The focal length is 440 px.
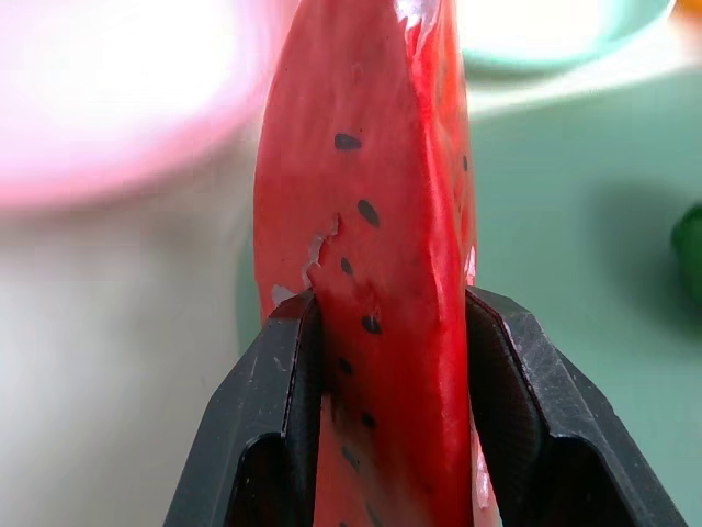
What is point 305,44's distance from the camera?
85 mm

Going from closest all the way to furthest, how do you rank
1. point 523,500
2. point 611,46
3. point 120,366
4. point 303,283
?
point 523,500 → point 303,283 → point 120,366 → point 611,46

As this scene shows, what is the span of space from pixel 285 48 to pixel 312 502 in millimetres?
89

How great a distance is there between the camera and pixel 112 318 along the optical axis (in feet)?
0.528

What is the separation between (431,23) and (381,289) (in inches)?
1.65

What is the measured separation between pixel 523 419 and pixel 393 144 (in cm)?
4.4

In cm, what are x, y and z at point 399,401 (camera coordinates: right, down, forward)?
(0.8, 2.2, 6.9)

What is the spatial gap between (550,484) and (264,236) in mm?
79

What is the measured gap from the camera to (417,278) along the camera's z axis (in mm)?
63

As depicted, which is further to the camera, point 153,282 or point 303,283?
point 153,282

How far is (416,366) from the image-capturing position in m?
0.065

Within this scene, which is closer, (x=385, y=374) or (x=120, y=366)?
(x=385, y=374)

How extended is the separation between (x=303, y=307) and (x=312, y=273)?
0.036 feet

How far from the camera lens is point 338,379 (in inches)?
3.32

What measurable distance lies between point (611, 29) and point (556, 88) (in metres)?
0.046

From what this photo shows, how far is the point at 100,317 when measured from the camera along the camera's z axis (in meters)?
0.161

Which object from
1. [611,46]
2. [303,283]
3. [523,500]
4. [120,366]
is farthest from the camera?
[611,46]

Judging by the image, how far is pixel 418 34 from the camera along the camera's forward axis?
0.209 ft

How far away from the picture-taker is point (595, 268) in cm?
17.9

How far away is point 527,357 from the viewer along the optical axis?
0.212 feet

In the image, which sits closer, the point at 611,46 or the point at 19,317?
the point at 19,317

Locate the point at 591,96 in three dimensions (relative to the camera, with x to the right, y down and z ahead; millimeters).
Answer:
(128, -91, 228)

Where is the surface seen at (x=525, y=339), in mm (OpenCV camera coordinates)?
(27, 12, 67)
